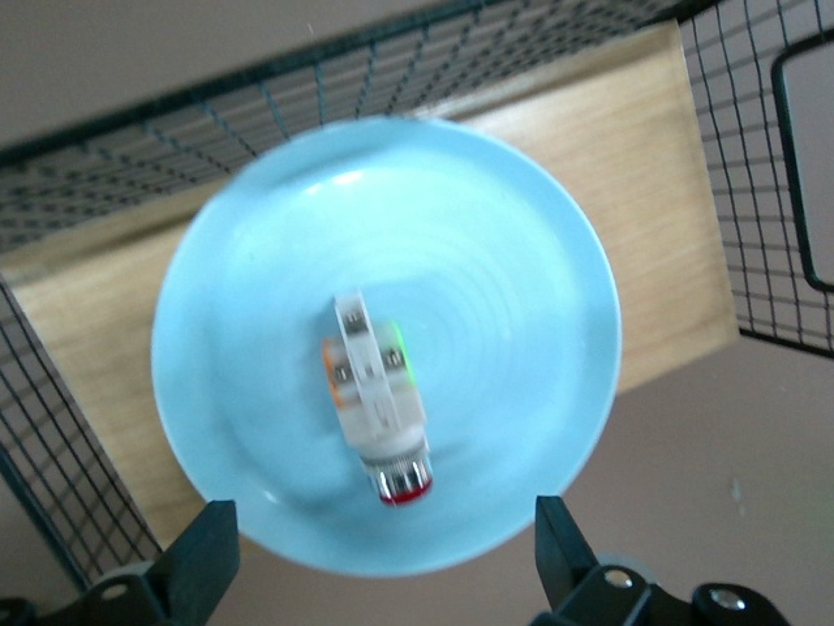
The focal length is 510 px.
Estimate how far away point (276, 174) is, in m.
0.185
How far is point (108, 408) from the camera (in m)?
0.199
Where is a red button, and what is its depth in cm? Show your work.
Pixel: (379, 406)
Opposite edges: (342, 296), (410, 502)
Span in pixels = sqrt((410 - 342)^2 + (502 - 296)^2) = 217 px
Actual span: about 8.7 cm
Depth = focal length * actual span / span in pixels = 510 * 8.7 / 217 = 20.4 cm
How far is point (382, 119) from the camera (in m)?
0.184
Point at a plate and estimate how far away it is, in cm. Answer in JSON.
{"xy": [508, 249], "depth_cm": 21.8}
